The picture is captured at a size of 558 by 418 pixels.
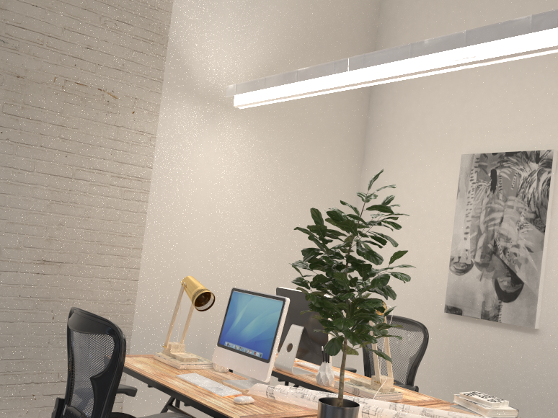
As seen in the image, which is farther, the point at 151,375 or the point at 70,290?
the point at 70,290

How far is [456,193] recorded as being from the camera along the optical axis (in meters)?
4.78

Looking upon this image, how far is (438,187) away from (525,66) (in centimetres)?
106

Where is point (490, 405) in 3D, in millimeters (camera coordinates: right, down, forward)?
(994, 922, 2934)

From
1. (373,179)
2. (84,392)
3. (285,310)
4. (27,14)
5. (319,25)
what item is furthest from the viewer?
(319,25)

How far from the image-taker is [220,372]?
139 inches

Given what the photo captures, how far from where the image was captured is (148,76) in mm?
4370

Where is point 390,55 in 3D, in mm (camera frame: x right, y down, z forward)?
(555, -761, 3198)

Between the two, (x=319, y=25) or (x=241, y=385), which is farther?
(x=319, y=25)

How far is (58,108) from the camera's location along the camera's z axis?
13.1ft

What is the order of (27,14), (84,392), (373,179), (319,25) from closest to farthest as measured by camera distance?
1. (373,179)
2. (84,392)
3. (27,14)
4. (319,25)

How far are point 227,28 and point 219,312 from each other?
2086 mm

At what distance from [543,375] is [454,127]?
193 cm

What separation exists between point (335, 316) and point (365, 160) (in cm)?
325

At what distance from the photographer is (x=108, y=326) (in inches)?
102

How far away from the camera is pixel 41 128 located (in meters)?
3.94

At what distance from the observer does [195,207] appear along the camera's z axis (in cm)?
460

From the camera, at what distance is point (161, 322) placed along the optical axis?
4451 mm

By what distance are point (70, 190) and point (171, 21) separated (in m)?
1.36

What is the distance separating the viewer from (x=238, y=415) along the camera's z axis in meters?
2.65

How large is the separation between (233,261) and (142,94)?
137 centimetres

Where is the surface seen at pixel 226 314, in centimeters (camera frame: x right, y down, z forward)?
(-29, 57, 344)

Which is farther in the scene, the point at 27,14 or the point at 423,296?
the point at 423,296
